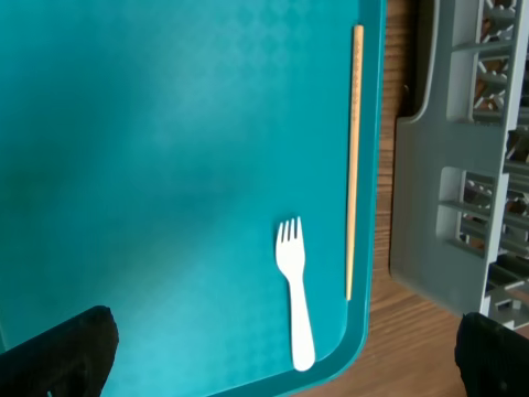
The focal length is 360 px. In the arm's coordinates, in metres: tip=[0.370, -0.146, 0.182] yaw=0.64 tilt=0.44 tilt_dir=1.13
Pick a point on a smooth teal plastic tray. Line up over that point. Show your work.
Smooth teal plastic tray: pixel (143, 115)
Where the gripper would land: (189, 184)
Error right in the picture ≈ -0.027 m
Error up in the picture ≈ 0.049 m
Picture right, in the arm's axes = (cos(yaw), sin(yaw)) = (cos(0.64), sin(0.64)) = (0.802, 0.597)
Picture up, in the arm's axes = (-sin(yaw), cos(yaw)) = (-0.597, 0.802)
Move = error right × picture right + error up × picture up = -0.027 × (0.802, 0.597) + 0.049 × (-0.597, 0.802) = (-0.051, 0.023) m
Target = tip + move = (0.370, -0.146) + (-0.051, 0.023) = (0.319, -0.123) m
Distance to move = √((-0.051)² + 0.023²) = 0.056 m
Already lined up (within 0.02 m)? 0.056 ≥ 0.02, so no
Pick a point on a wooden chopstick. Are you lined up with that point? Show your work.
Wooden chopstick: pixel (358, 33)
Where the gripper would land: (189, 184)
Error right in the picture ≈ 0.132 m
Error up in the picture ≈ 0.111 m
Picture right, in the arm's axes = (cos(yaw), sin(yaw)) = (cos(0.64), sin(0.64)) = (0.802, 0.597)
Picture up, in the arm's axes = (-sin(yaw), cos(yaw)) = (-0.597, 0.802)
Move = error right × picture right + error up × picture up = 0.132 × (0.802, 0.597) + 0.111 × (-0.597, 0.802) = (0.040, 0.168) m
Target = tip + move = (0.370, -0.146) + (0.040, 0.168) = (0.410, 0.022) m
Distance to move = √(0.040² + 0.168²) = 0.173 m
Lined up (within 0.02 m)? 0.173 ≥ 0.02, so no
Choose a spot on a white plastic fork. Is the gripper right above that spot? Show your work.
White plastic fork: pixel (290, 236)
Where the gripper would land: (189, 184)
Error right in the picture ≈ 0.079 m
Error up in the picture ≈ -0.049 m
Picture right, in the arm's axes = (cos(yaw), sin(yaw)) = (cos(0.64), sin(0.64)) = (0.802, 0.597)
Picture up, in the arm's axes = (-sin(yaw), cos(yaw)) = (-0.597, 0.802)
Move = error right × picture right + error up × picture up = 0.079 × (0.802, 0.597) + (-0.049) × (-0.597, 0.802) = (0.093, 0.008) m
Target = tip + move = (0.370, -0.146) + (0.093, 0.008) = (0.463, -0.138) m
Distance to move = √(0.093² + 0.008²) = 0.093 m
Lined up (within 0.02 m)? 0.093 ≥ 0.02, so no
